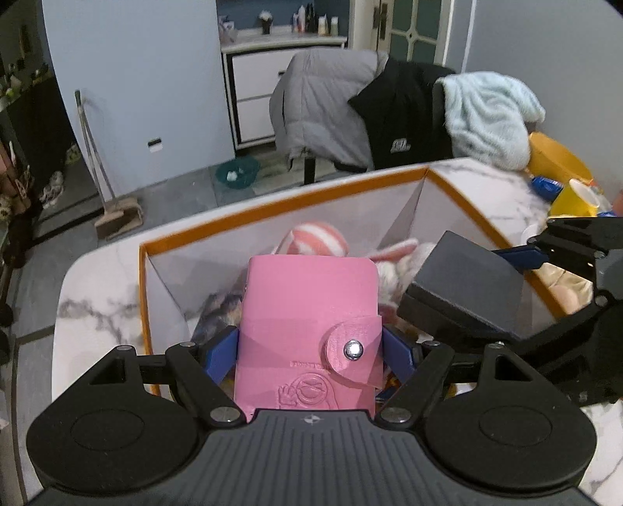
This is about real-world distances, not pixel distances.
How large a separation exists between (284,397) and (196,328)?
0.162 meters

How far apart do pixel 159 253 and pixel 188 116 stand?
156.0 cm

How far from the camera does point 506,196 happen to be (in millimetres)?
455

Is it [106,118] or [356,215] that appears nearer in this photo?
[356,215]

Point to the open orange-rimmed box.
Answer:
(457, 197)

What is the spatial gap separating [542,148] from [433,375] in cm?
73.9

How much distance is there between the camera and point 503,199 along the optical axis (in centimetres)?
44.9

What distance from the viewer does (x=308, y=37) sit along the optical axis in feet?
4.630

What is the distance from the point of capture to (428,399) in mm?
62

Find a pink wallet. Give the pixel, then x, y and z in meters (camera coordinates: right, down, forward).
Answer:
(310, 311), at (-0.001, 0.024, 0.135)

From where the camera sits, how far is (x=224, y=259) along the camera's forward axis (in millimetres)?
258

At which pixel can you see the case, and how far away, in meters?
(467,288), 0.154 meters

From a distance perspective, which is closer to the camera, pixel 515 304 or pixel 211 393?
pixel 211 393

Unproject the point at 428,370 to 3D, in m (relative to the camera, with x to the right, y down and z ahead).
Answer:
(0.035, 0.032, 0.077)

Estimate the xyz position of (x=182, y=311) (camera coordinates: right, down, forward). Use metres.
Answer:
(-0.135, 0.053, 0.279)

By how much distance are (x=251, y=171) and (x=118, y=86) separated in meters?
0.968

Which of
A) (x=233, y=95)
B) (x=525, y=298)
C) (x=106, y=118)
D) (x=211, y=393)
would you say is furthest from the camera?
(x=233, y=95)

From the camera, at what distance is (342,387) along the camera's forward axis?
4.72 inches

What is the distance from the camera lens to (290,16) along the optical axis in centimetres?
156.8

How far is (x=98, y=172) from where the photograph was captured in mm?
1268

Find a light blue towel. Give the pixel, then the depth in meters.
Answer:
(487,117), 0.504 meters

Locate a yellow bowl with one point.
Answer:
(553, 160)
